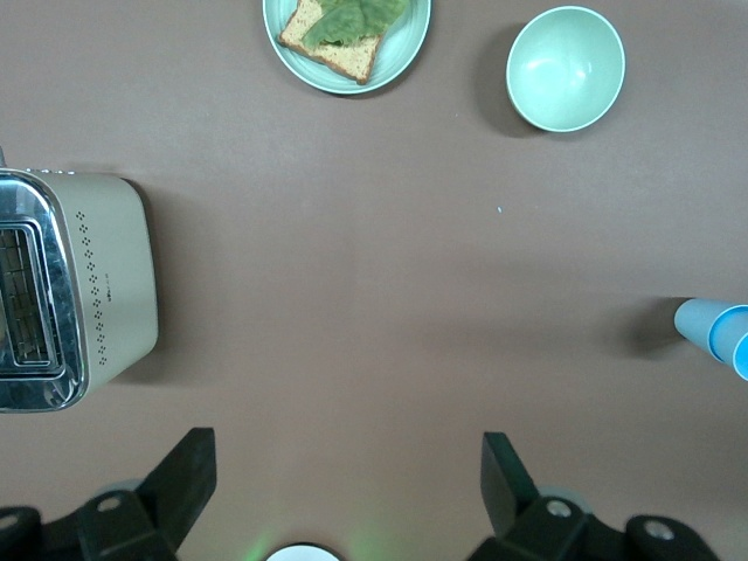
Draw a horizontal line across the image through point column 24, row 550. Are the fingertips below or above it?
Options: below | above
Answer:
above
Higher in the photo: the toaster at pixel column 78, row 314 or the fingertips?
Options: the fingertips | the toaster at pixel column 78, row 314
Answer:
the toaster at pixel column 78, row 314
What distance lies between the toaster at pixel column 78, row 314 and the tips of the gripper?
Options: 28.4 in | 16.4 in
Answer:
16.4 in
